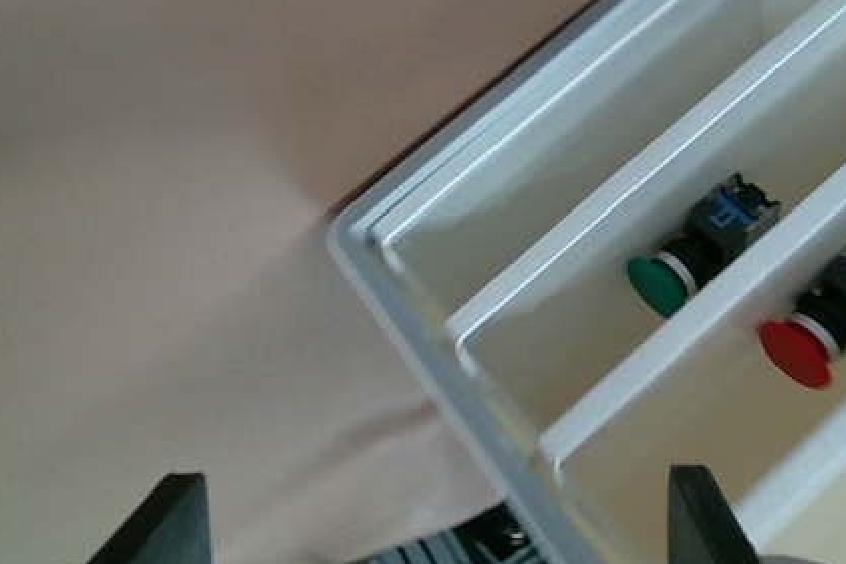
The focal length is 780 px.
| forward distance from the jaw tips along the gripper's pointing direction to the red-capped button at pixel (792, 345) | 20 centimeters |
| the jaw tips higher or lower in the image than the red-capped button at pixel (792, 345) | lower |
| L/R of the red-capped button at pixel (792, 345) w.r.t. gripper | right |
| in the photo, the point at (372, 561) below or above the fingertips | below |
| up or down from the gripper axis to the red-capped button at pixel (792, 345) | down |
